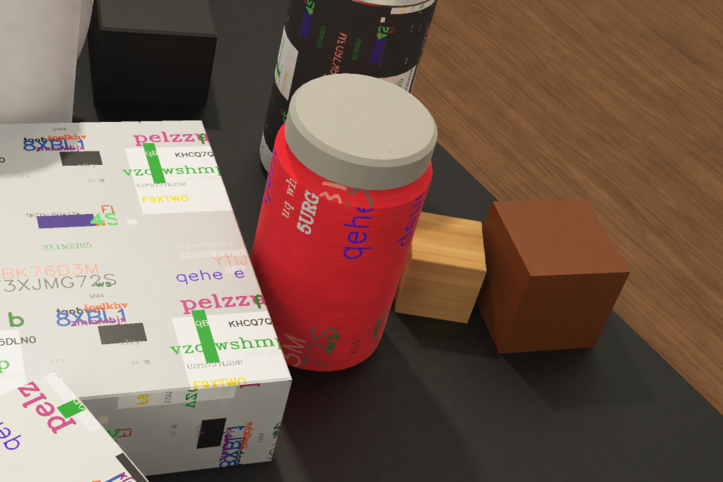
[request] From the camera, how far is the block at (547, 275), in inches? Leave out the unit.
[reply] 21.6
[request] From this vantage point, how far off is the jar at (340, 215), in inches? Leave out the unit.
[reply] 18.9
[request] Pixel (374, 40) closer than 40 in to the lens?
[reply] yes
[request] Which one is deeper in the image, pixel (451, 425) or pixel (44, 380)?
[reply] pixel (451, 425)
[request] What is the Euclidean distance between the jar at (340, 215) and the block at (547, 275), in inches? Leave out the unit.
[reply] 4.5
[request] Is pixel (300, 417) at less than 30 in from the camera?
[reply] yes
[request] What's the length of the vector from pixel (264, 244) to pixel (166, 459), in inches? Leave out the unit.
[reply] 3.7
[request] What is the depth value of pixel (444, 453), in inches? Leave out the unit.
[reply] 20.7
